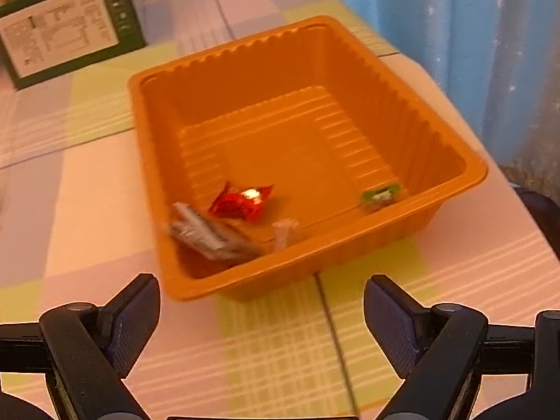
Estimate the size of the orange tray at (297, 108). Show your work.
Physical size ≈ 21.0 cm
Opposite edges: (148, 200), (428, 107)
Apparent size = sqrt((428 - 148)^2 + (200 - 107)^2) = 295 px
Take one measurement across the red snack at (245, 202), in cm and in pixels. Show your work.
Physical size ≈ 3.9 cm
Opposite edges: (215, 199), (264, 204)
Apparent size = sqrt((264 - 215)^2 + (204 - 199)^2) = 49 px
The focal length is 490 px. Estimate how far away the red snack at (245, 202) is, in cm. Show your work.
Distance from the camera = focal length * physical size / apparent size = 490 * 3.9 / 49 = 39.0 cm
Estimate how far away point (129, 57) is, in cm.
62.4
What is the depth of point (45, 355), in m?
0.080
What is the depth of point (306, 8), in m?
0.642
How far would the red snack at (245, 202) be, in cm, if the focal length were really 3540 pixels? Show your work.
Distance from the camera = focal length * physical size / apparent size = 3540 * 3.9 / 49 = 281.8 cm
